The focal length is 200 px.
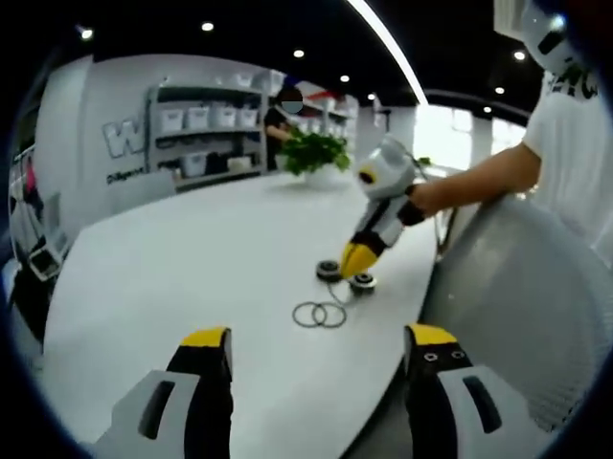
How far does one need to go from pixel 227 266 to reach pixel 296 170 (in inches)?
27.64

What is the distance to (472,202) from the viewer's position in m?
0.27

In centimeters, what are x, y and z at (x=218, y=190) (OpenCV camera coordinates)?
(-49.6, -23.1, 97.2)

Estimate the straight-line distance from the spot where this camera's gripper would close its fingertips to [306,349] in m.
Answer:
0.11

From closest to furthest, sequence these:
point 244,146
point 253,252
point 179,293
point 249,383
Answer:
point 249,383 < point 179,293 < point 253,252 < point 244,146

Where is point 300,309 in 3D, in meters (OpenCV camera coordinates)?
(-0.017, 0.100, 0.259)

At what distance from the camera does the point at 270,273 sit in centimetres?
33.2

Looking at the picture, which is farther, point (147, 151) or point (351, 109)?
point (351, 109)

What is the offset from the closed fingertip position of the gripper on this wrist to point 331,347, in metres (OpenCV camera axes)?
(0.017, 0.068, 0.087)

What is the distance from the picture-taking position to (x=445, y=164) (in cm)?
389.7

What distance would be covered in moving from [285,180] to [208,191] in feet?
1.57

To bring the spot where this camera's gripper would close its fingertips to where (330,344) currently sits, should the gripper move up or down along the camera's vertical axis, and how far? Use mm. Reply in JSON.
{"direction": "down", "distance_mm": 66}

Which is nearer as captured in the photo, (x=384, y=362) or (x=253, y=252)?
(x=384, y=362)

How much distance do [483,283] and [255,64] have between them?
3738 millimetres

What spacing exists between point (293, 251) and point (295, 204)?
34.9 centimetres

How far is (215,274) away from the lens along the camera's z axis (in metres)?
0.32

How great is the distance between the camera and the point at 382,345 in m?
0.20

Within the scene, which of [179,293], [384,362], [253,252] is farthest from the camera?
[253,252]

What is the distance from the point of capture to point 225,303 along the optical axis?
0.843 feet

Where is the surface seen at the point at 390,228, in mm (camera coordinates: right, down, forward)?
(93, -8, 235)

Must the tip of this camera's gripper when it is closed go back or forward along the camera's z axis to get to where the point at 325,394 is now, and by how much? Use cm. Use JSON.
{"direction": "forward", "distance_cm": 3.3}

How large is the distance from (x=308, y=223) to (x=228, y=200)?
0.42 metres

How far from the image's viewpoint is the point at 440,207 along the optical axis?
0.27 meters

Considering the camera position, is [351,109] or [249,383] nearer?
[249,383]

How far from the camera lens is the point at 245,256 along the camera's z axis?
0.38m

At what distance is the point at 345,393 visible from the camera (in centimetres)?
14.8

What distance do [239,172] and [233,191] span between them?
166.0 centimetres
